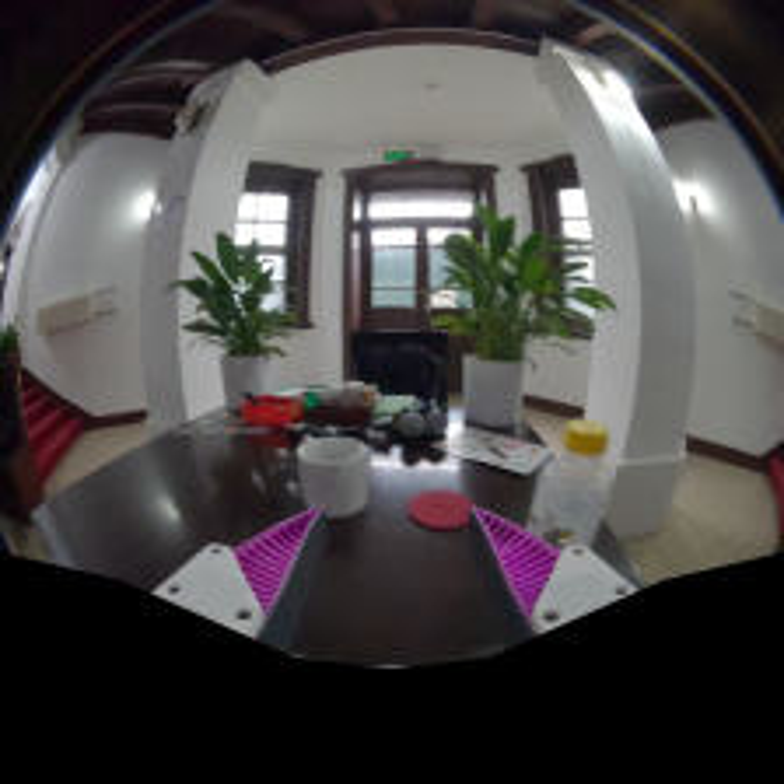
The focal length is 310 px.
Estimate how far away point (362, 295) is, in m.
3.760
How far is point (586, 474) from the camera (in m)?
0.191
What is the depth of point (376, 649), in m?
0.175
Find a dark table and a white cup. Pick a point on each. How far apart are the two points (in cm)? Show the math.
Dark table: pixel (386, 589), depth ≈ 24.7 cm
White cup: pixel (334, 474), depth ≈ 35.0 cm
Gap in the image plane ≈ 11.0 cm
Depth gap = 35.0 - 24.7 = 10.3 cm
Total distance = √(gap in the image plane² + depth gap²) = √(11.0² + 10.3²) = 15.1 cm
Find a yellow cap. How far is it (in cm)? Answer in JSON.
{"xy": [586, 439], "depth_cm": 19.4}
